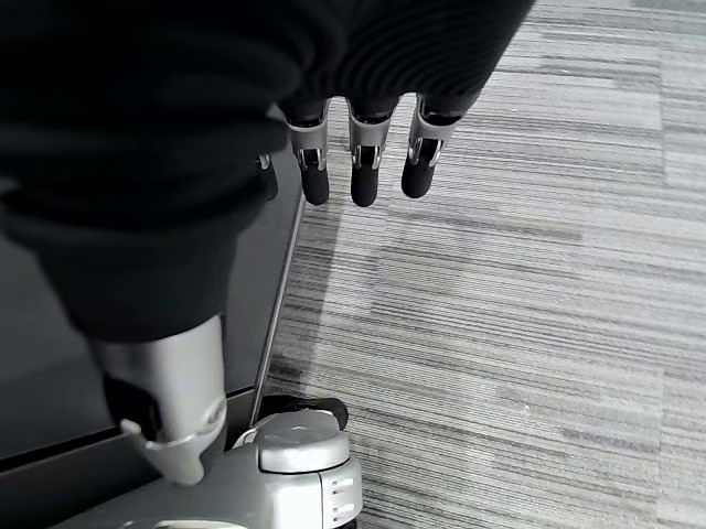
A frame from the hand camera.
deeper object, point (162, 333) vs point (24, 122) = point (162, 333)
depth excess of point (614, 411) over point (250, 169) = 46 cm
closer: point (204, 507) or point (203, 403) = point (203, 403)
